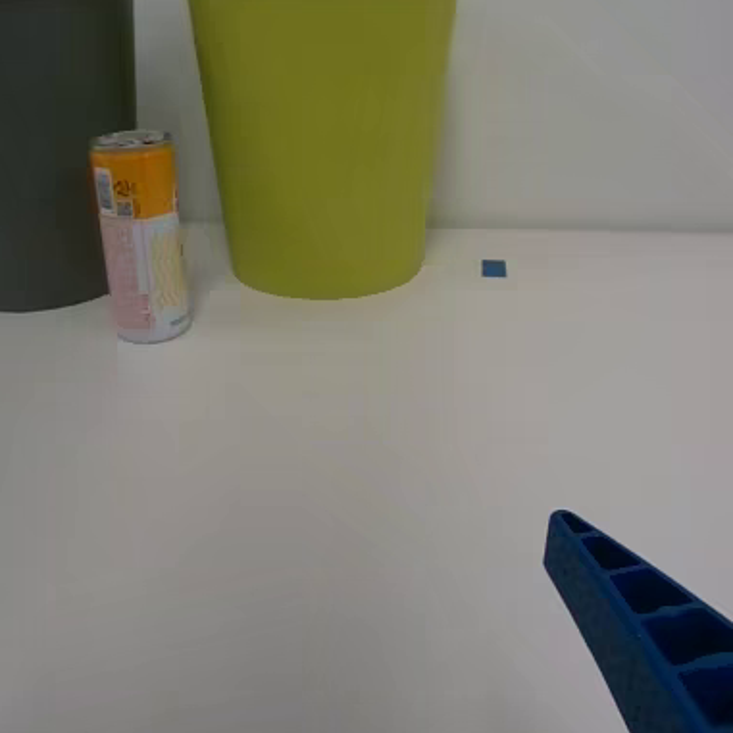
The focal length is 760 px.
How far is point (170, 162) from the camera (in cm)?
47.4
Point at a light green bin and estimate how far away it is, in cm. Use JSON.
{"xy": [324, 122], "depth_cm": 49.8}
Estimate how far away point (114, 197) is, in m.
0.467
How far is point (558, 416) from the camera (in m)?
0.408
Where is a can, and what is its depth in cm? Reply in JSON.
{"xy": [135, 187], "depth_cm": 46.4}
